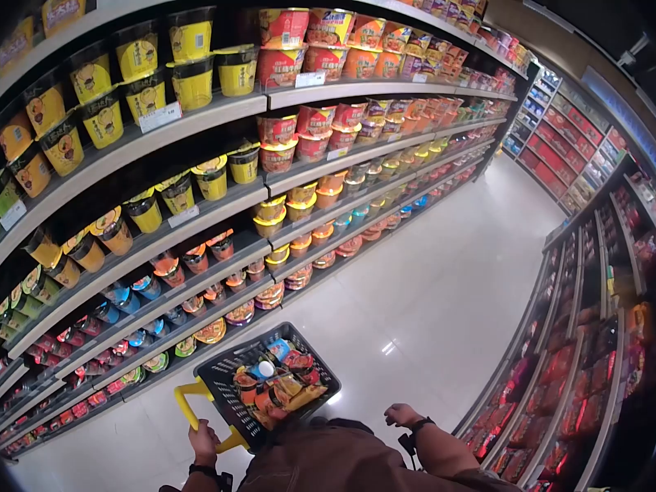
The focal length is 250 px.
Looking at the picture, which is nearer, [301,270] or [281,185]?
[281,185]

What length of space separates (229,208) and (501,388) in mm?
1873

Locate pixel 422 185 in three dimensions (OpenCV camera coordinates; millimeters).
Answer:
(709, -457, 1768)

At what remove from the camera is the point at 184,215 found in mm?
599

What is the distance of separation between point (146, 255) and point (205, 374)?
0.459m

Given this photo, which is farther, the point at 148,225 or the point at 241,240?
the point at 241,240

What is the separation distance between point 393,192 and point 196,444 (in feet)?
4.939

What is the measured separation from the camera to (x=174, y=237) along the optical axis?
604 mm

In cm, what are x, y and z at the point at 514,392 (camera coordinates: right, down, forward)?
(118.6, 91.3, 106.1)

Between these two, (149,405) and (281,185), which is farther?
(149,405)

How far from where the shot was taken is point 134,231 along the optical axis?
0.531m

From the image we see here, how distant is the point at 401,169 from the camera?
1.315 meters

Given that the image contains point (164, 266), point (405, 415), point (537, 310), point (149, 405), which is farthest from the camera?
point (537, 310)

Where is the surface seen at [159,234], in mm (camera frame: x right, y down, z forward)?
(-457, -35, 578)

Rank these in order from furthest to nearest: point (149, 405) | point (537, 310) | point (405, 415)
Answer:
point (537, 310)
point (149, 405)
point (405, 415)

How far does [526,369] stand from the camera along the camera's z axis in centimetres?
114.4

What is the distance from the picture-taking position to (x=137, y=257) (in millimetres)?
553

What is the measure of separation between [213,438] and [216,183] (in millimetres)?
680

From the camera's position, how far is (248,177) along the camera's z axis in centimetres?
69.5

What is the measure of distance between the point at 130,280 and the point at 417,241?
1.855 m

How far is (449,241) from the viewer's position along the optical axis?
197.9 cm

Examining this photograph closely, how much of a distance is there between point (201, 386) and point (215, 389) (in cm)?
8.7

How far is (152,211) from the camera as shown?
53.7cm
